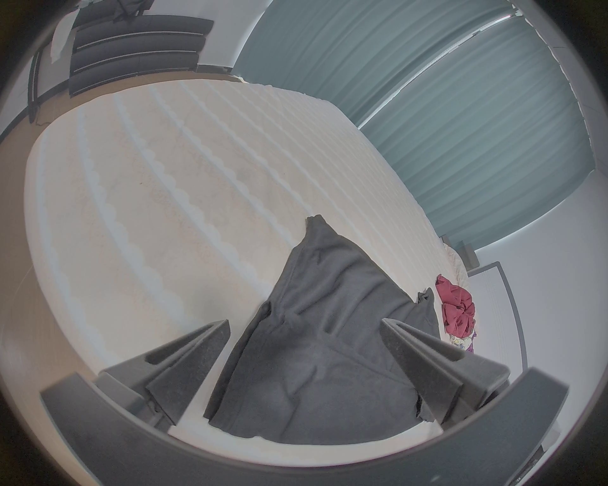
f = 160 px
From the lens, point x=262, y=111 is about 0.359 m away.
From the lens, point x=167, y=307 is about 0.113 m away.
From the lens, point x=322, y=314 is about 0.203 m away.
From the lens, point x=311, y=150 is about 0.398 m away.
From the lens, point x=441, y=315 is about 0.518 m away.
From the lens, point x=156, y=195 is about 0.141 m away.
